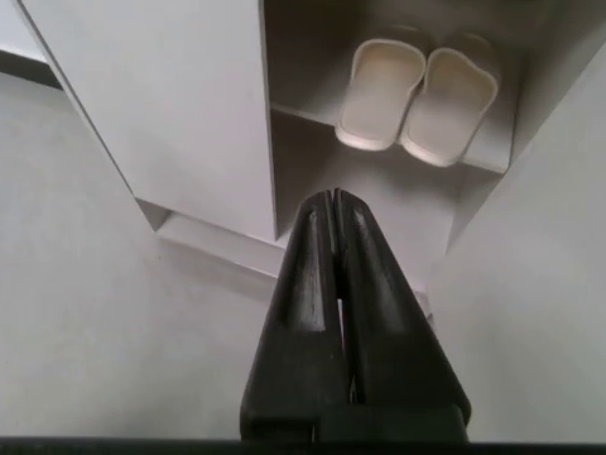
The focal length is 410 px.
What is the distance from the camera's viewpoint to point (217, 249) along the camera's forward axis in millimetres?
864

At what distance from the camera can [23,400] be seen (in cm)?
74.9

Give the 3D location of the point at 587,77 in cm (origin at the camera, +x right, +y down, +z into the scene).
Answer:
(21.7, -11.4, 31.3)

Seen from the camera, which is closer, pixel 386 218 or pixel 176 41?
pixel 176 41

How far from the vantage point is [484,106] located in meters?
0.535

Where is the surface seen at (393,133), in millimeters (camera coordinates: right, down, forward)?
(112, -117, 513)

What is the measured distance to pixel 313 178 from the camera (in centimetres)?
78.3

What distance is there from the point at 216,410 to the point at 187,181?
41.4cm

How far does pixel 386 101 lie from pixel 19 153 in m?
0.926

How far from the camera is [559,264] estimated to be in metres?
0.348

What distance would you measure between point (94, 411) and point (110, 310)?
0.186 metres

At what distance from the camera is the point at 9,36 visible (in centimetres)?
100.0

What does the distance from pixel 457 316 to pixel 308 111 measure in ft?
1.108

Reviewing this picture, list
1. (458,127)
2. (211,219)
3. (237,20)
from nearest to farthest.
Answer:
1. (237,20)
2. (458,127)
3. (211,219)

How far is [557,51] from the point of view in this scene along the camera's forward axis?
0.456 metres

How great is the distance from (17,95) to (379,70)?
3.354 ft

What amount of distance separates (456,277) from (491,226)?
118 mm

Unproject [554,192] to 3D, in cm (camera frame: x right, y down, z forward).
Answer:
(21.4, -3.0, 35.1)

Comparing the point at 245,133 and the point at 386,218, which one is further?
the point at 386,218

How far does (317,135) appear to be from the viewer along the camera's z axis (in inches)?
32.81

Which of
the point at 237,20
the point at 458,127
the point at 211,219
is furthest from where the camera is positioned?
the point at 211,219

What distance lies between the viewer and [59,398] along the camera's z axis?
29.57 inches

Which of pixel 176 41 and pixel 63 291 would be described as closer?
pixel 176 41
